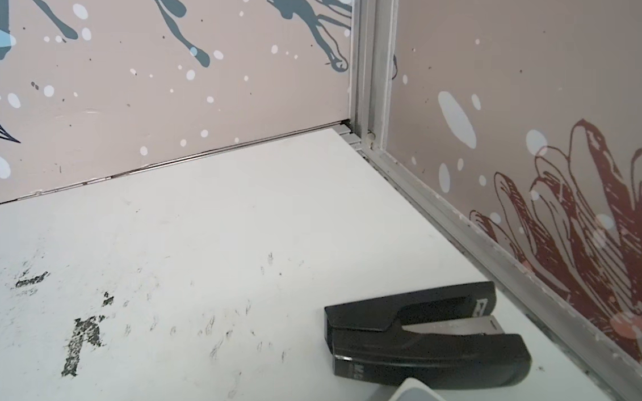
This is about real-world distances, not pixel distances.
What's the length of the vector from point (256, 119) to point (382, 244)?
25.8cm

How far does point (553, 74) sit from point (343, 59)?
25.7cm

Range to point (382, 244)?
31.9cm

